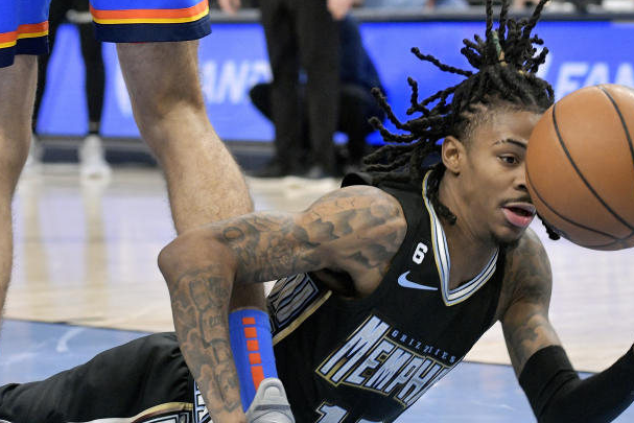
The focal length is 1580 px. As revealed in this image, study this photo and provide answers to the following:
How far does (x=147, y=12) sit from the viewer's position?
10.4ft

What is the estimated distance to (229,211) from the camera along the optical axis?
317 centimetres

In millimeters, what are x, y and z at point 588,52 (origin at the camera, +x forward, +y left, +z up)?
(10427, -1799, 1052)

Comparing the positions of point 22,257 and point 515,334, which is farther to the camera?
point 22,257

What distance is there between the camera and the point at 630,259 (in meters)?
6.93

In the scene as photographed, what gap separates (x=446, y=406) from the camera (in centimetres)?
401

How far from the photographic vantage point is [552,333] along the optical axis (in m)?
3.19

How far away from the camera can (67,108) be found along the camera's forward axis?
1286cm

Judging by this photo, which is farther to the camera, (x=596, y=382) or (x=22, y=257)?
(x=22, y=257)

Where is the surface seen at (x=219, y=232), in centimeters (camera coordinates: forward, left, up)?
(291, 18, -4)

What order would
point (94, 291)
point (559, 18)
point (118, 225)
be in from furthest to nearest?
point (559, 18) > point (118, 225) > point (94, 291)

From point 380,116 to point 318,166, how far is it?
711 millimetres

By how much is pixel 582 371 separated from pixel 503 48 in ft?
4.79

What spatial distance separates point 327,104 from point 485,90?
7.13m

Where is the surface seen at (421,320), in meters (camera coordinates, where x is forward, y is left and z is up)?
(3.03, -0.20, -0.21)

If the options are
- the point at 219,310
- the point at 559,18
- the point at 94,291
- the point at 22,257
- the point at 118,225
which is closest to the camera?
the point at 219,310

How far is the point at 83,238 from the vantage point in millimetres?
7799

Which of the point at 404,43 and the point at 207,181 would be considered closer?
the point at 207,181

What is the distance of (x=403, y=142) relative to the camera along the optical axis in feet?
10.9

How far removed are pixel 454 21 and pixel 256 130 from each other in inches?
72.0

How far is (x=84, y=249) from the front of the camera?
24.2ft

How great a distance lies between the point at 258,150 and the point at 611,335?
708 centimetres

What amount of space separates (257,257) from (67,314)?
106 inches
